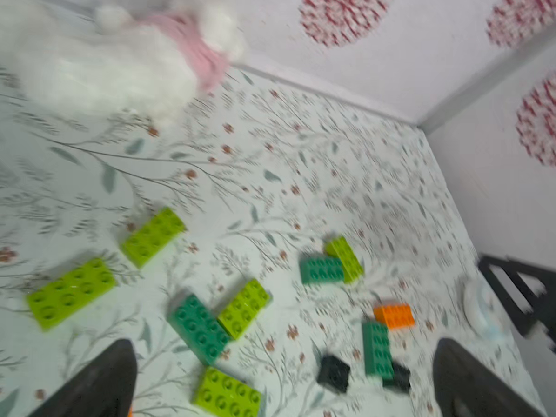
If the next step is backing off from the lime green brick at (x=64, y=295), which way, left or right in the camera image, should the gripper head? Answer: right
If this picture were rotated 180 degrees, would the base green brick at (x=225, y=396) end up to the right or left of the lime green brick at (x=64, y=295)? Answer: left
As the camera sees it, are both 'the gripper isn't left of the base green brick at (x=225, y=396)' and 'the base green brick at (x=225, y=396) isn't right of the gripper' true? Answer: yes
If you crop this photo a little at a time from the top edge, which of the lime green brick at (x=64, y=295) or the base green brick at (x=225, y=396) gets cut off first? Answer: the lime green brick
